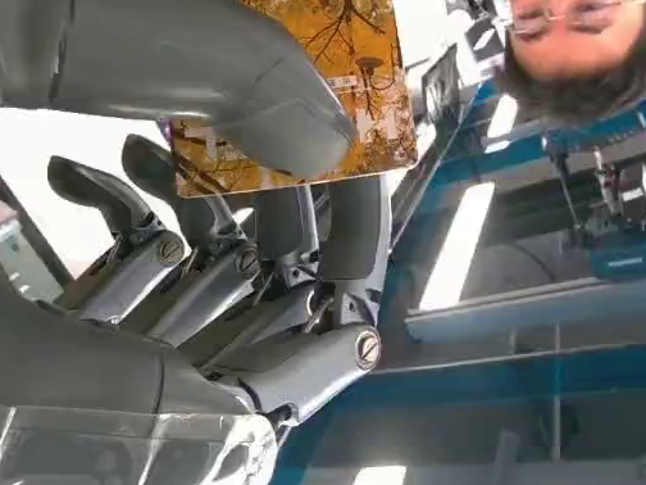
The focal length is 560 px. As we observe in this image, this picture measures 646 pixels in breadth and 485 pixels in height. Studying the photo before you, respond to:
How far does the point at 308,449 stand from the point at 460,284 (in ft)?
3.676

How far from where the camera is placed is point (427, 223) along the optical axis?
371.5 cm

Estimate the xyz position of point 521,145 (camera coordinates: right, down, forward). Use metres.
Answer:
(1.492, -0.730, 4.105)

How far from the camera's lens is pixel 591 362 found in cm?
213.3

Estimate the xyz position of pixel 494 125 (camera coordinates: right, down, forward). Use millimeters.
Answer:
(1458, -1000, 4646)

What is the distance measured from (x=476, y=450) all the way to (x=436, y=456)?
0.160 metres

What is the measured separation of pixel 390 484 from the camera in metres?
2.044

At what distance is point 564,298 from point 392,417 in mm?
913

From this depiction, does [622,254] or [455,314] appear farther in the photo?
[455,314]

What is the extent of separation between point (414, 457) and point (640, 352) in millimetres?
961

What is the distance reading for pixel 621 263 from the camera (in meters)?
1.991

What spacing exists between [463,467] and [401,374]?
466 millimetres

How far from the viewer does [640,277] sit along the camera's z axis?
6.740ft

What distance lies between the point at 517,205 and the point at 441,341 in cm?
125.3

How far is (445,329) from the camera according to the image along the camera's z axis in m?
2.655

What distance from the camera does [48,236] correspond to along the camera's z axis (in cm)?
339.2

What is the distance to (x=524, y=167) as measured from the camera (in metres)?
3.989

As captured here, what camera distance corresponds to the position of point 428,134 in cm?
492.2

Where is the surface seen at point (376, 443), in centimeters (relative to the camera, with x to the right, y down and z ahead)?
(23.0, 86.3, 240.0)
